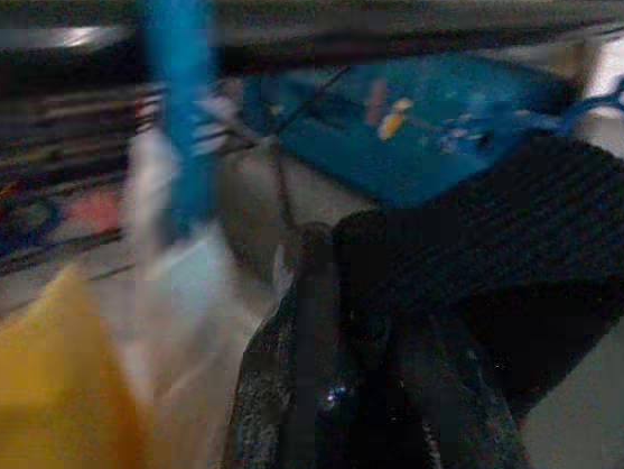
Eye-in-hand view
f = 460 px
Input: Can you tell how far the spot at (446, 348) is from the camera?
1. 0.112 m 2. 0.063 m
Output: 2. 0.063 m
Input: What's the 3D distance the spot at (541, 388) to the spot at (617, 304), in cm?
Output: 2.3 cm
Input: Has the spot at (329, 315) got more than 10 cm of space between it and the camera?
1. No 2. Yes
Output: 1. No
